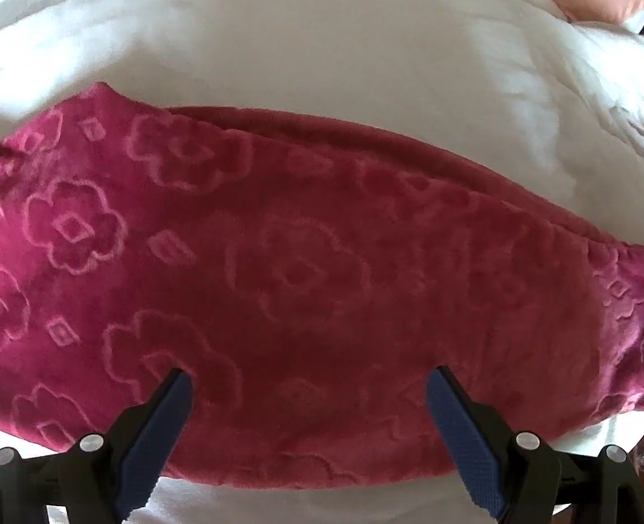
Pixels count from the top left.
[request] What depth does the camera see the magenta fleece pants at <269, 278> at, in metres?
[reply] 0.224 metres
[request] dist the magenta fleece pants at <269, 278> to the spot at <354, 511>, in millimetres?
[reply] 185 millimetres
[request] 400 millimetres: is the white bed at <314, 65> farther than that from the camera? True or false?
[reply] false
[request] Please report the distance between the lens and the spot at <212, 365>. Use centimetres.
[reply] 20.5 centimetres
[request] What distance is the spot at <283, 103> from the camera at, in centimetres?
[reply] 28.2 centimetres
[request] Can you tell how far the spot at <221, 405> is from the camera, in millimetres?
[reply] 201 millimetres
